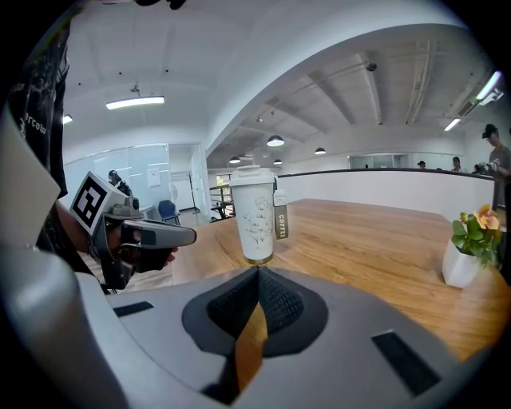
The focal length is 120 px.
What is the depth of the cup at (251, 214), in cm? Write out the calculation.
Real span ≈ 7.4 cm
Edges: (236, 214), (273, 215)
Span in pixels = √((273 − 236)² + (215 − 214)²) = 37 px
Depth = focal length × real span / span in pixels = 120 × 7.4 / 37 = 24.0 cm
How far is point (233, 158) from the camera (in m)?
5.304
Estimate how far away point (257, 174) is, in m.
0.207
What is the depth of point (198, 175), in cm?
378.3
